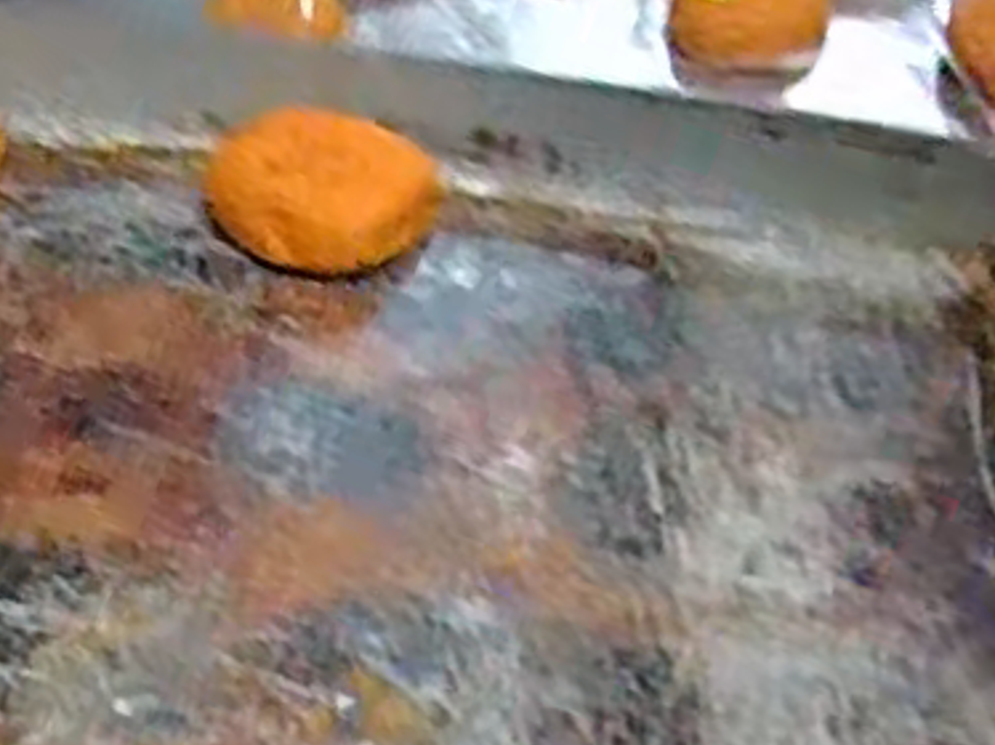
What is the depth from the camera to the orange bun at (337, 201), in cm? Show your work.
Opposite edges: (201, 191), (444, 191)
True size across the view ≈ 11.4 cm
Size in the image = 444 − 201 = 243 px
Focal length ≈ 1570 px
Distance = focal length × true size / size in the image = 1570 × 11.4 / 243 = 73.7 cm
